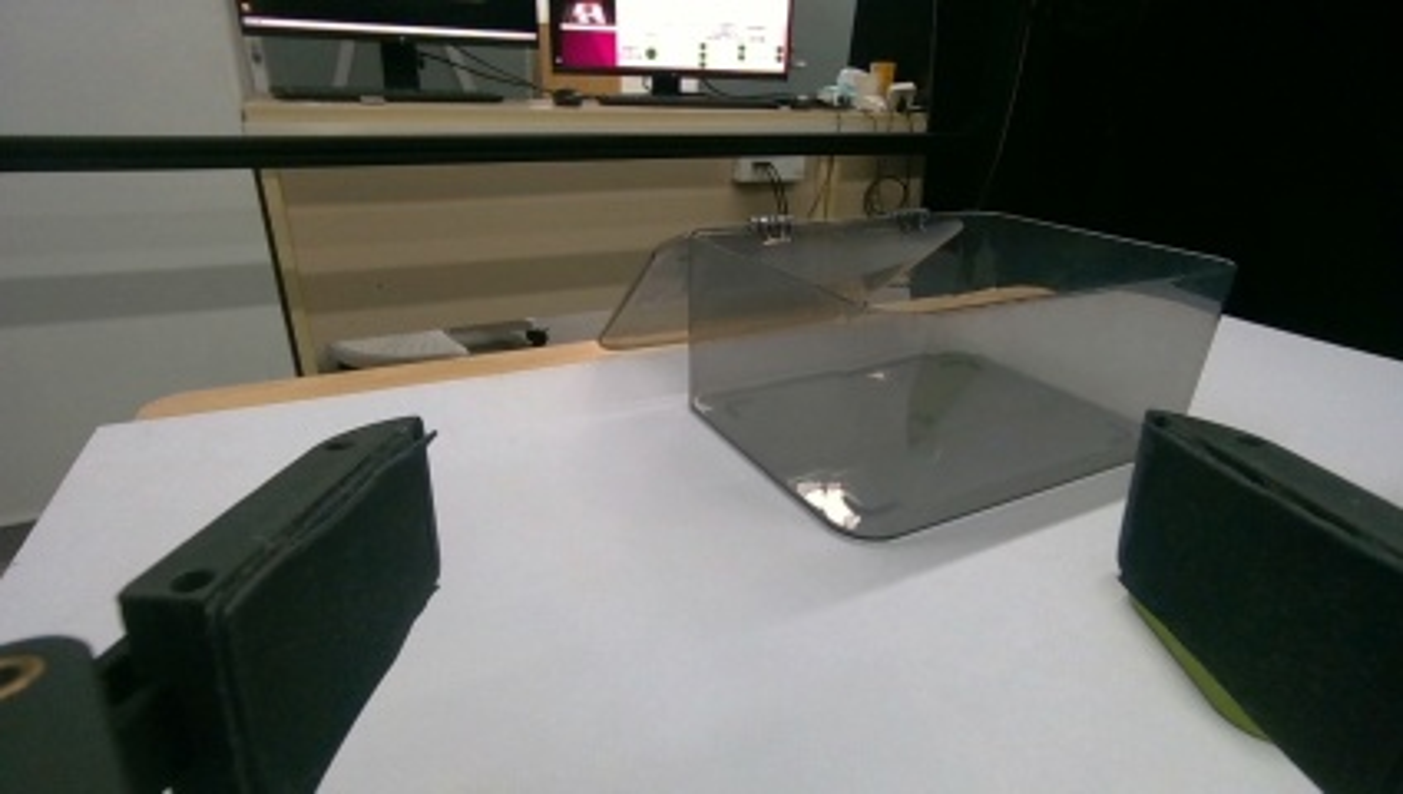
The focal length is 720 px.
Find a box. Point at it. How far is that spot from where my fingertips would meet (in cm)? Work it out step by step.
Where the fingertips would meet: at (765, 443), depth ≈ 11.4 cm
Box: at (938, 355), depth ≈ 26.6 cm
Forward = object depth - fingertip depth = 26.6 - 11.4 = 15.2 cm
Right of the fingertips ≈ 7.7 cm
Down from the fingertips ≈ -2.3 cm
Total distance = √(forward² + right² + down²) = √(15.2² + 7.7² + (-2.3)²) = 17.2 cm
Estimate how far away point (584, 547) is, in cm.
28.5
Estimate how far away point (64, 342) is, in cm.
116.5
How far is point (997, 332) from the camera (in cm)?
27.5
